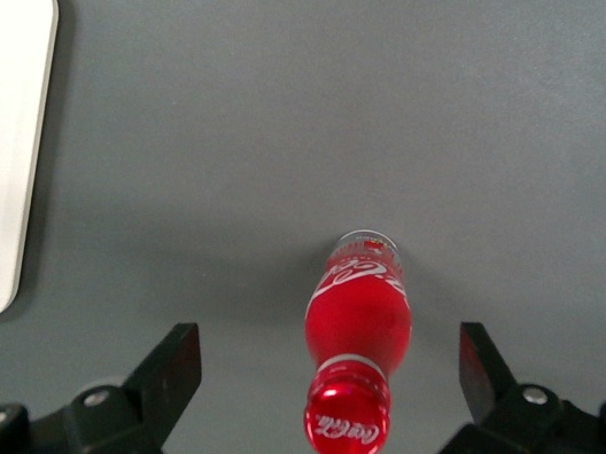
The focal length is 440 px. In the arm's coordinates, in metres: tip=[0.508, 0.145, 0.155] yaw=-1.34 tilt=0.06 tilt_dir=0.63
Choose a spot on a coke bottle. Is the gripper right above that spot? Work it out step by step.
Coke bottle: pixel (359, 321)
Spot straight below the gripper: (337, 278)
Offset right in the image ≈ 0.011 m
Offset up in the image ≈ -0.009 m
Image right, in the arm's axes = (cos(yaw), sin(yaw)) = (cos(-1.34), sin(-1.34)) = (0.229, -0.973)
Image up, in the arm's axes = (-sin(yaw), cos(yaw)) = (0.973, 0.229)
Move = offset right × image right + offset up × image up = 0.011 × (0.229, -0.973) + (-0.009) × (0.973, 0.229) = (-0.006, -0.013) m
Goal = tip + move = (0.508, 0.145) + (-0.006, -0.013) = (0.502, 0.132) m
Length of the move = √((-0.006)² + (-0.013)²) = 0.014 m
Lined up (within 0.02 m)? 0.014 < 0.02, so yes
